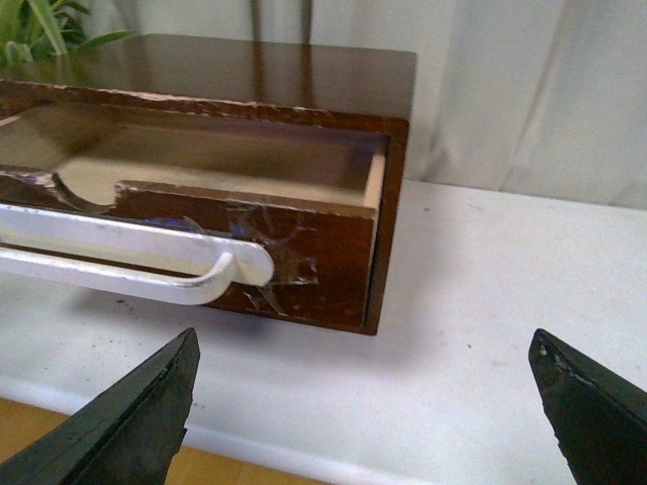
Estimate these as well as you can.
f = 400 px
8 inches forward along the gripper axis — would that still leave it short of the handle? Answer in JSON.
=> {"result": false}
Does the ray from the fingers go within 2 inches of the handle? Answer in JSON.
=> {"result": false}
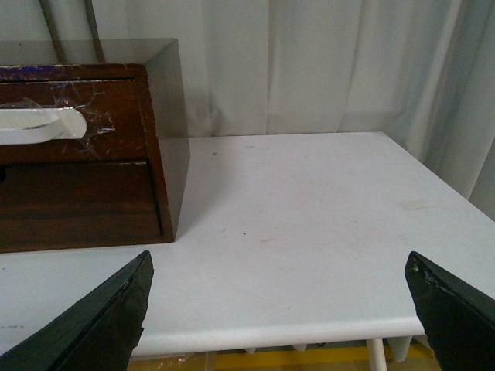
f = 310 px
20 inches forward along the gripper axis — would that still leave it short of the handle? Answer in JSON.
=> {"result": false}
